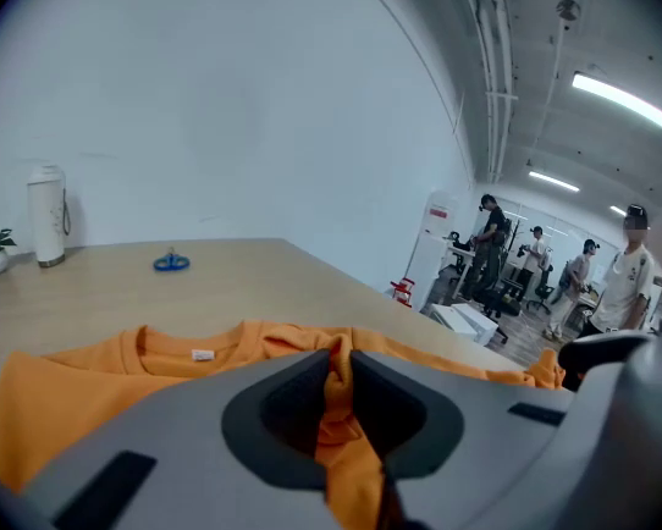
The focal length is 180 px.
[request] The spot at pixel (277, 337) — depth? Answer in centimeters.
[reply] Depth: 18.5 centimeters.
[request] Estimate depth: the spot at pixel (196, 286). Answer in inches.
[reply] 10.6 inches or so.
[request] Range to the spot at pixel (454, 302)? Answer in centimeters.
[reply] 240.3 centimeters or so.
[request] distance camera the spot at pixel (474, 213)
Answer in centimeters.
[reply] Roughly 381.8 centimeters from the viewpoint.
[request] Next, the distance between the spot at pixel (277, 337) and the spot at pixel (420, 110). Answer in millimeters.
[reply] Somewhere around 1605 millimeters.
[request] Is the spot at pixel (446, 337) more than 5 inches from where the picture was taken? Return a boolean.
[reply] true
